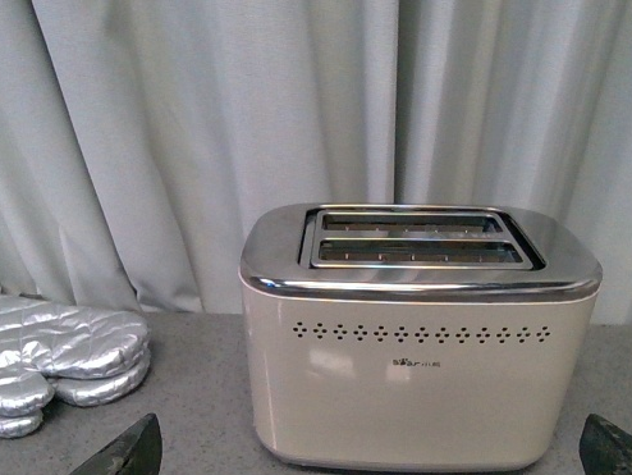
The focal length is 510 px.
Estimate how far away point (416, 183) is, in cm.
54.8
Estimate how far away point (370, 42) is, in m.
0.469
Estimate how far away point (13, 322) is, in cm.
55.5
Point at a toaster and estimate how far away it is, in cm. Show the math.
Position in the image: (416, 332)
Edges: (247, 335), (581, 341)
Apparent span = √((581 − 247)² + (341 − 335)²) = 334 px
Real span ≈ 23.0 cm
Distance = focal length × real span ÷ apparent span = 510 × 23.0 ÷ 334 = 35.1 cm
